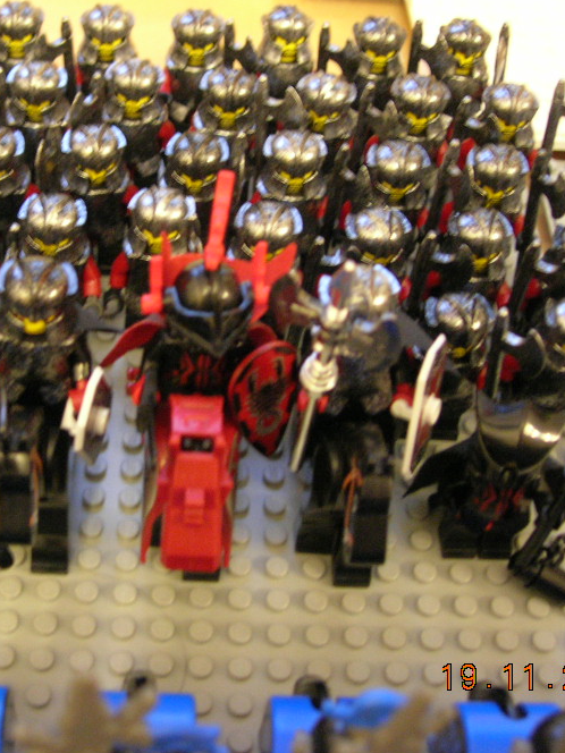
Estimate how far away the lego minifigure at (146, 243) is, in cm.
30.3
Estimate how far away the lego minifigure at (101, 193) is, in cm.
31.1
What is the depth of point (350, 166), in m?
0.313
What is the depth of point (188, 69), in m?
0.335
